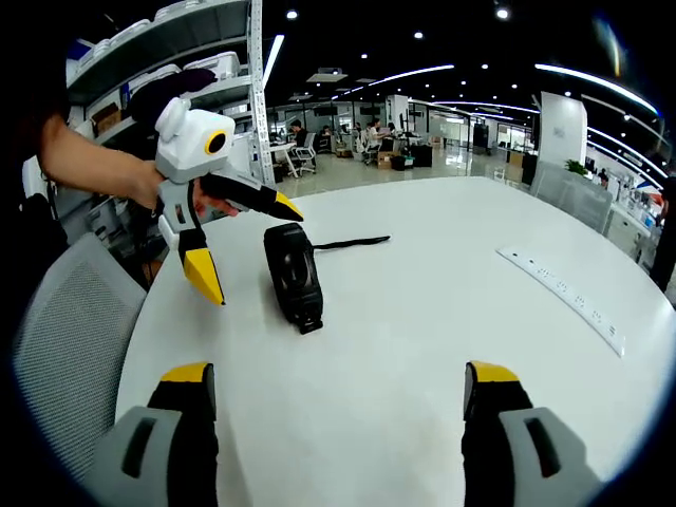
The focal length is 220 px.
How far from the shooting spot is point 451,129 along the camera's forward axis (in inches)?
197.98

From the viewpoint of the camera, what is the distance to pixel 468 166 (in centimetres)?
432.1

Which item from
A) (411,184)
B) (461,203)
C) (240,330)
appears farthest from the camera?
(411,184)

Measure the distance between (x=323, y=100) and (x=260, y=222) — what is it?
6.61 m

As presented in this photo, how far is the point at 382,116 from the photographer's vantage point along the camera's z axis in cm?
539.1

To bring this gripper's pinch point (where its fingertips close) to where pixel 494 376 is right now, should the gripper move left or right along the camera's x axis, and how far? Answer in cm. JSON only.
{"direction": "right", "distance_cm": 6.8}

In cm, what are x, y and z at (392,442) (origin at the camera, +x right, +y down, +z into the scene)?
(3.6, 12.9, 11.8)

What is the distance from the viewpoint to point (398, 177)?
12.637 feet

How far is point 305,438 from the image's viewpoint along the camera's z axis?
0.12m

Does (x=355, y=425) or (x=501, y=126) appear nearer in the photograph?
(x=355, y=425)

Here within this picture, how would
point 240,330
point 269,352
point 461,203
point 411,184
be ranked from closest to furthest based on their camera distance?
point 269,352 → point 240,330 → point 461,203 → point 411,184

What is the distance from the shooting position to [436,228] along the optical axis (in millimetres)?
383

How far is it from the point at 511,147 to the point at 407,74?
138.15 inches

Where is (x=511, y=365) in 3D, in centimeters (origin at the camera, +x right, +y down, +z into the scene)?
(16.0, 9.9, 14.9)

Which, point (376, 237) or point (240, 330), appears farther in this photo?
point (376, 237)

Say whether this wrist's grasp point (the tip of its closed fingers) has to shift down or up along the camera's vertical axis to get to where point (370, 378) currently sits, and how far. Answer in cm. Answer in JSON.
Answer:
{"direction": "down", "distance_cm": 3.6}

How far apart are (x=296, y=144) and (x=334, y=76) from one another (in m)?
2.33

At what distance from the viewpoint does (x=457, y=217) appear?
426mm

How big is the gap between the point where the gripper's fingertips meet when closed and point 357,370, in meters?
0.06

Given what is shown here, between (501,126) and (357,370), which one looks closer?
(357,370)

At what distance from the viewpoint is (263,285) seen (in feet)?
0.91

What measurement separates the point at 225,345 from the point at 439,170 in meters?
5.02

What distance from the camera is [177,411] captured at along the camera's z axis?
0.175 feet

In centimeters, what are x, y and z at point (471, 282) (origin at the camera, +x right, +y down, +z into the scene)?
(16.7, 2.8, 25.4)

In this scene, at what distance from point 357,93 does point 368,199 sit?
259.15 inches

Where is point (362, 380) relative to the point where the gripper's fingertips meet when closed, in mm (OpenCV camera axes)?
(13, 37, 40)

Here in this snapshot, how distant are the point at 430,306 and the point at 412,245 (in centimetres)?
13.4
